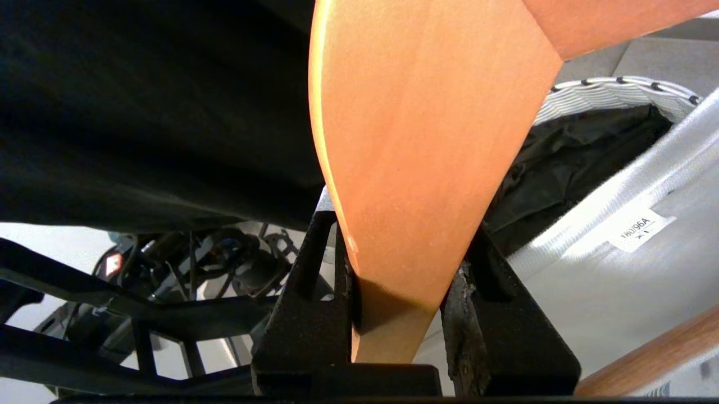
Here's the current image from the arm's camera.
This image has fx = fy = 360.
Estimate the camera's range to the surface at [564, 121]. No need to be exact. The camera is 52 cm from the surface at [564, 121].
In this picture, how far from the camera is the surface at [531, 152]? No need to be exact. The surface at [531, 152] sits about 54 cm away.
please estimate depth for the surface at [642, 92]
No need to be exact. Estimated at 42 cm.
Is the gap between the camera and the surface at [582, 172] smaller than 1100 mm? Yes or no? Yes
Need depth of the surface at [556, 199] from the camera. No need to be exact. About 50 cm from the camera.
